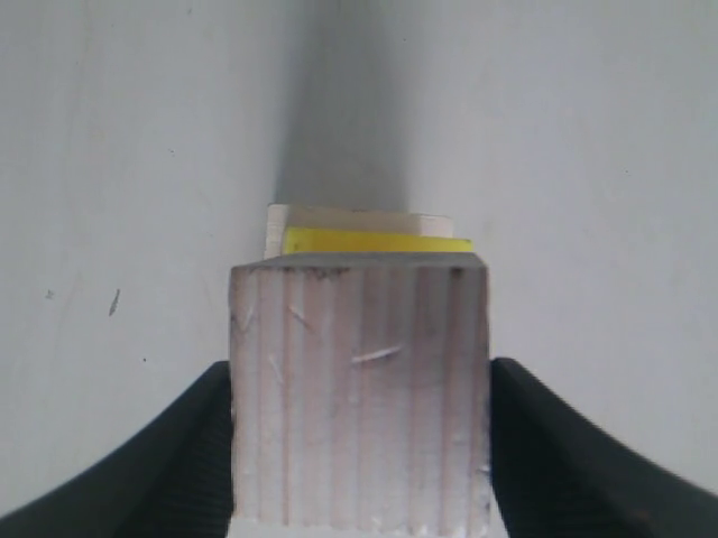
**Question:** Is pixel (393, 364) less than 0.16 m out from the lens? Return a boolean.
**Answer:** True

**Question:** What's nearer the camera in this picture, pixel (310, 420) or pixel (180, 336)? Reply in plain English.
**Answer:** Pixel (310, 420) is closer to the camera.

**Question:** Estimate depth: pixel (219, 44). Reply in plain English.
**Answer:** Somewhere near 0.31 m.

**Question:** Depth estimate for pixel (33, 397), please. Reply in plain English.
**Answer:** Depth: 0.29 m.

